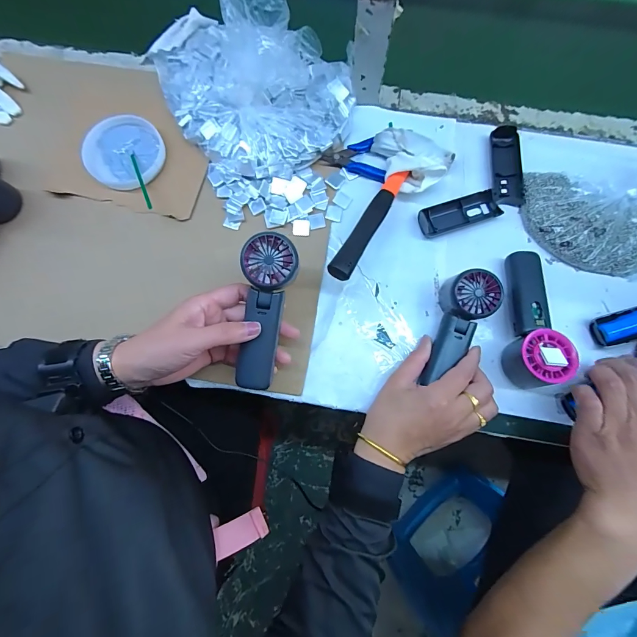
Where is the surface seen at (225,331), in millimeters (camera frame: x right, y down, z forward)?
(-87, 12, 317)

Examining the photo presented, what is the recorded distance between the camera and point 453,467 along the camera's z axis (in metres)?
1.038

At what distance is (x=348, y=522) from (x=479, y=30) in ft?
2.477

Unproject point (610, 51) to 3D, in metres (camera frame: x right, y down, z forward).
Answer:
(0.482, -0.440, 0.563)

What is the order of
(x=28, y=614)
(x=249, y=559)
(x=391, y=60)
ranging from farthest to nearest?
(x=249, y=559) → (x=391, y=60) → (x=28, y=614)

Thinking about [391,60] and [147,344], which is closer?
[147,344]

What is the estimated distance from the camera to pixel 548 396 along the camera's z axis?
0.398m

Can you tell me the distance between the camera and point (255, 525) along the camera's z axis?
1.281 ft

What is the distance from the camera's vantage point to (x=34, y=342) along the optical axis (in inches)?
13.37

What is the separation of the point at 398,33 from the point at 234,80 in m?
0.335

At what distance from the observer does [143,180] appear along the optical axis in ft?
1.442

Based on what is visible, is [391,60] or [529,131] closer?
[529,131]

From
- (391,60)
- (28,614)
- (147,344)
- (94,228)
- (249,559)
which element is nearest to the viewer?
(28,614)

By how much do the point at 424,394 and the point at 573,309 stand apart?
23.9 centimetres

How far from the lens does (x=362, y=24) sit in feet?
1.227

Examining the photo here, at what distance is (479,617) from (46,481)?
0.428m

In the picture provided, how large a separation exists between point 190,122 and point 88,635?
1.635ft

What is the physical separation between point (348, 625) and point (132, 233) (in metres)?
0.489

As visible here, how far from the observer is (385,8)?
14.01 inches

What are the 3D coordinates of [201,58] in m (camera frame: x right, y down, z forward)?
(-0.162, -0.360, 0.474)

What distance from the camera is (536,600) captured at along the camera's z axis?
12.86 inches

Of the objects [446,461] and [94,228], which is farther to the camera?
[446,461]

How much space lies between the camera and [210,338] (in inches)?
12.29
